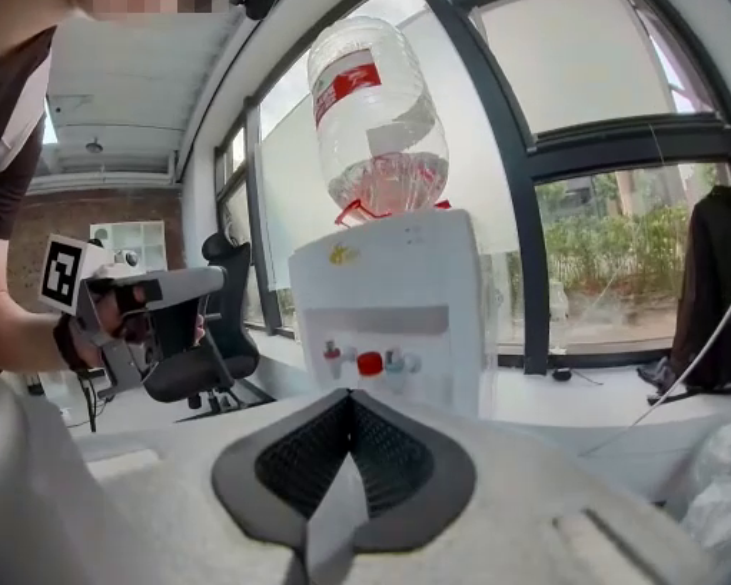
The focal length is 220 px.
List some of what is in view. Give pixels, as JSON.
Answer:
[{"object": "taps", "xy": [389, 364]}]

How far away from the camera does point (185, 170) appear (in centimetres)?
215.5

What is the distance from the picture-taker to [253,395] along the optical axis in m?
1.268

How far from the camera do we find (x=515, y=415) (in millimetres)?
447

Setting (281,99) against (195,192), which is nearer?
(281,99)

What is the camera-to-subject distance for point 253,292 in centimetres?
186.1

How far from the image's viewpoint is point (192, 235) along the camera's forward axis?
6.790 ft

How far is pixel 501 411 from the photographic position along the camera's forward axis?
482mm

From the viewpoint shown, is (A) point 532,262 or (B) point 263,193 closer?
(A) point 532,262

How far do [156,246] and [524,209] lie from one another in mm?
3544

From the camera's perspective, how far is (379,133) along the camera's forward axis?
0.270 meters

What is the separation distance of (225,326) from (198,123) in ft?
7.507

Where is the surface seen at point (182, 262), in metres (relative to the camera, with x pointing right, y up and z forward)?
(-2.561, 0.401, 2.446)

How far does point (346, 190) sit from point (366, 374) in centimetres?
26.5

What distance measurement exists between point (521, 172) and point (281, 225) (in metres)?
1.434

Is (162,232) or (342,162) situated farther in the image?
(162,232)

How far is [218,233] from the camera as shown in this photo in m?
1.068

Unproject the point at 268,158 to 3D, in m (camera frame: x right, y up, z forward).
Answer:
(-0.756, 1.053, 1.427)
